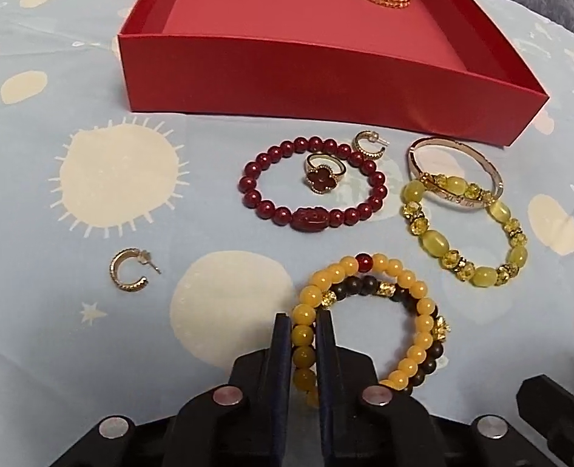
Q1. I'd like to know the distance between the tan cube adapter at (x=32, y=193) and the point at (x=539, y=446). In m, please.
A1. Tan cube adapter not found

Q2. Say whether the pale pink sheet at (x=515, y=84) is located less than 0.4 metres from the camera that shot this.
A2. No pale pink sheet in view

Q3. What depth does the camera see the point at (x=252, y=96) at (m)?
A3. ~0.177 metres

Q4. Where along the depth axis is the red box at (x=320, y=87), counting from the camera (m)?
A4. ~0.173 metres

